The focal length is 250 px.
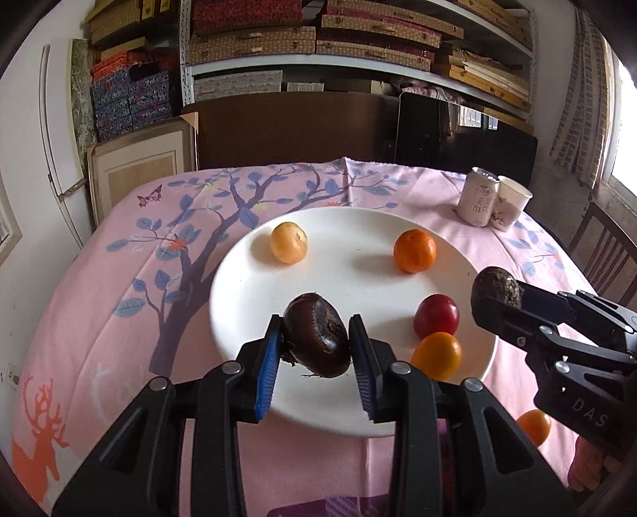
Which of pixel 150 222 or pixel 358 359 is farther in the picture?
pixel 150 222

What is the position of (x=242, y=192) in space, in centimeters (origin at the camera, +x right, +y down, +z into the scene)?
(-12.0, -11.5, 38.4)

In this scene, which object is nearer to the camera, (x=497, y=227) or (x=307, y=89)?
(x=497, y=227)

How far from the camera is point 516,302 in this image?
0.100m

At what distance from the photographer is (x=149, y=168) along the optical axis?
2.794 ft

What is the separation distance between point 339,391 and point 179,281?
196 mm

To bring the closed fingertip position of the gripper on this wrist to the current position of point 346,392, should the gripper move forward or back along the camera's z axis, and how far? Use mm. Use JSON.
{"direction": "forward", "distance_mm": 24}

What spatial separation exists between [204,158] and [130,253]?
0.831 meters

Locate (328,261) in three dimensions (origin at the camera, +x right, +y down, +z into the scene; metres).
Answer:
(0.014, 0.000, 0.262)

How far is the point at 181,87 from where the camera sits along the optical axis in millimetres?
743

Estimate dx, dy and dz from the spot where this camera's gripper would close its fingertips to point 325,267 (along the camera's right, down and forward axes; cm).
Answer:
(1.1, -2.9, 12.4)

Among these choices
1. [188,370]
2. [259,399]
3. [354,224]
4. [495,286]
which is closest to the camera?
[259,399]

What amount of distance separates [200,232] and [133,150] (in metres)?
0.951

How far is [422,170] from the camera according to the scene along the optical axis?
1.652ft

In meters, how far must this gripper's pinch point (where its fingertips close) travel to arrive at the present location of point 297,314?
0.026

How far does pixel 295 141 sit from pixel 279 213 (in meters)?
0.757

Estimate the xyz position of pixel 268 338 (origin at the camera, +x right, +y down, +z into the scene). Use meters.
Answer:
(-0.019, 0.032, 0.097)

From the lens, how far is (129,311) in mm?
198

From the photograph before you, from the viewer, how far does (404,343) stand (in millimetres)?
190

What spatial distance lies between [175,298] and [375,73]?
1.237 meters

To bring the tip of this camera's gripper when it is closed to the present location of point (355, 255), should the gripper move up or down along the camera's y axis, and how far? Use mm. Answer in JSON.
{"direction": "up", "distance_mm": 41}

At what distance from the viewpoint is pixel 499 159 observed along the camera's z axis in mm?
952

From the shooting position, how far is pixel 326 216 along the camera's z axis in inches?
11.51

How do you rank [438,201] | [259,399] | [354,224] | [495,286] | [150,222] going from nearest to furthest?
[259,399], [495,286], [354,224], [150,222], [438,201]

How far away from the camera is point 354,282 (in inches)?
9.54

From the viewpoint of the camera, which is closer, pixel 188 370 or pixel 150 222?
pixel 188 370

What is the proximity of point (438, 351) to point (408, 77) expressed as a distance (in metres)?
1.247
